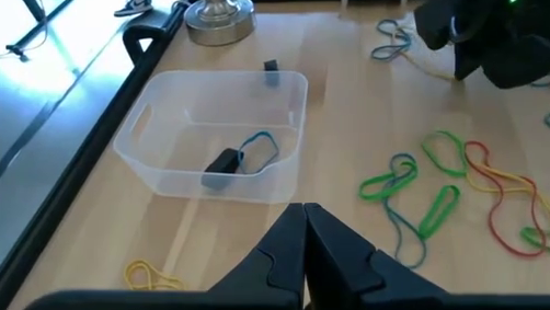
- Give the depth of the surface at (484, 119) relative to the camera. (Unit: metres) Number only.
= 0.444
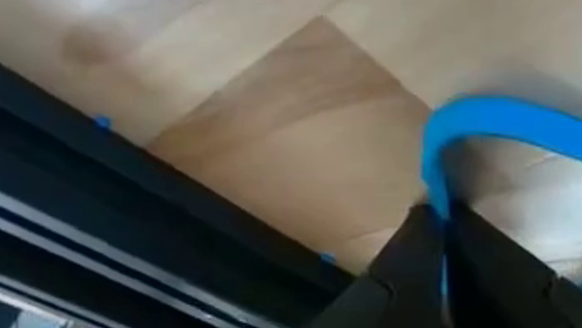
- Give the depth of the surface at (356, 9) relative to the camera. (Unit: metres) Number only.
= 0.066
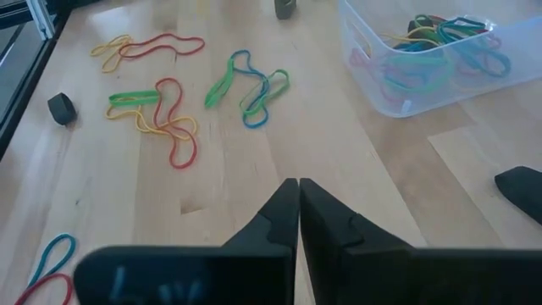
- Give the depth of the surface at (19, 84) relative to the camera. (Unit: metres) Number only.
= 0.431
